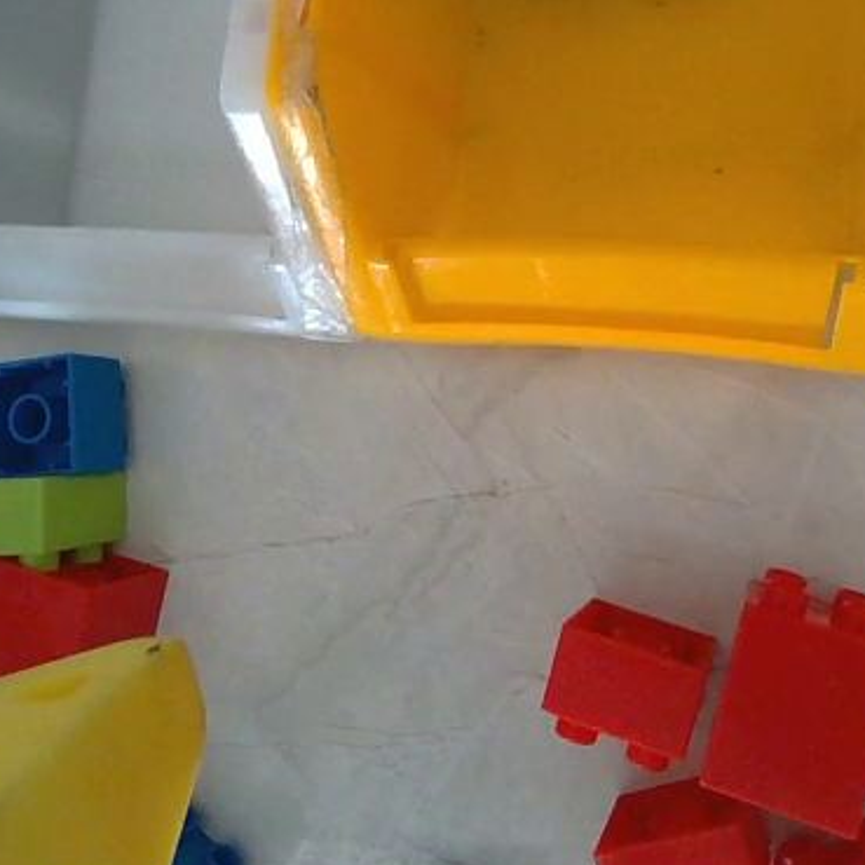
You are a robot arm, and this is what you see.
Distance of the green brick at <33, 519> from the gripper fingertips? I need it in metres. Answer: Approximately 0.190 metres.
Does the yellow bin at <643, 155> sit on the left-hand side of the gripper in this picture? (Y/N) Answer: N
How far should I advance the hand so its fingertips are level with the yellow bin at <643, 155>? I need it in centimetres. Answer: 15.8 centimetres from the fingertips.
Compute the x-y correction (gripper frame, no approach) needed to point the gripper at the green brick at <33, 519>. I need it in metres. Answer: You'd move 0.132 metres left and 0.070 metres down.
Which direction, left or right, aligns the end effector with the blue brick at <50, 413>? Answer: Left, judging by the image.
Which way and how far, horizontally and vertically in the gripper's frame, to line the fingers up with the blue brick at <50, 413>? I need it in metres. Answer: It's 0.134 metres left and 0.053 metres down.
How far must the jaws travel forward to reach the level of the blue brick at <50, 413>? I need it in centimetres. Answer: Around 13.9 centimetres to go.
